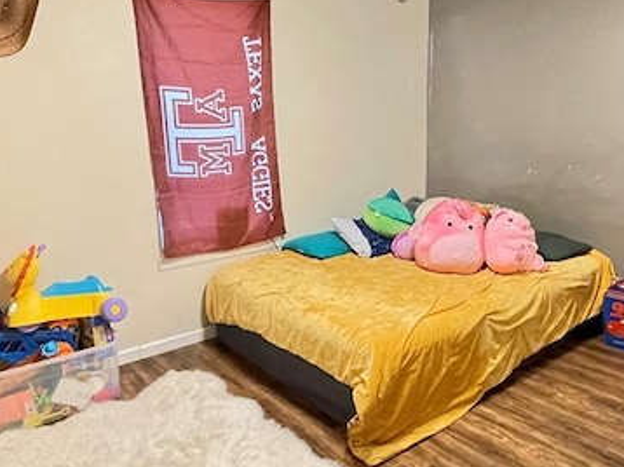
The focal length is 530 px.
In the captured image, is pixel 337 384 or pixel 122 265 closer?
pixel 337 384

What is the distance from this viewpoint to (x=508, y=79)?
3592mm

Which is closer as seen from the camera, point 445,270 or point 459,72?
point 445,270

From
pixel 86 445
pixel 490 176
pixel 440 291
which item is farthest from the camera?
pixel 490 176

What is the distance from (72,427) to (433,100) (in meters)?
3.24

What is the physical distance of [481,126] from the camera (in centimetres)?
380

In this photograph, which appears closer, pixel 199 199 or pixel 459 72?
pixel 199 199

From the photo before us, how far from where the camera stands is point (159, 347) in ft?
10.2

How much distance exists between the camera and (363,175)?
386 centimetres

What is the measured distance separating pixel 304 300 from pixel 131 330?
1101 millimetres

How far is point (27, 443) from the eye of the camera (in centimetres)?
219

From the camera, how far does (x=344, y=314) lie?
7.75 ft

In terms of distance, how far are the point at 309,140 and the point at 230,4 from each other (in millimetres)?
935

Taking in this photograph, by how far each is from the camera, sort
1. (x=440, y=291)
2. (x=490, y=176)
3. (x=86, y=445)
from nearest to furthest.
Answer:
1. (x=86, y=445)
2. (x=440, y=291)
3. (x=490, y=176)

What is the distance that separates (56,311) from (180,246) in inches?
31.7

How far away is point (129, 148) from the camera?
9.51 ft

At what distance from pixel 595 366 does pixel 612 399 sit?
1.16ft

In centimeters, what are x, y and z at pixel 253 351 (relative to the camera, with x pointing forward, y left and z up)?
(283, 31, -63)

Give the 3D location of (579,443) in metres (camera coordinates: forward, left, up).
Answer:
(2.16, -1.12, -0.88)

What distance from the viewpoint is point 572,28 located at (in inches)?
127

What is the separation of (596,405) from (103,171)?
2698 mm

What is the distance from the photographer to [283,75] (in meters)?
3.36

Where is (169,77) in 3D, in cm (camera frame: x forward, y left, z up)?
(295, 77, 84)
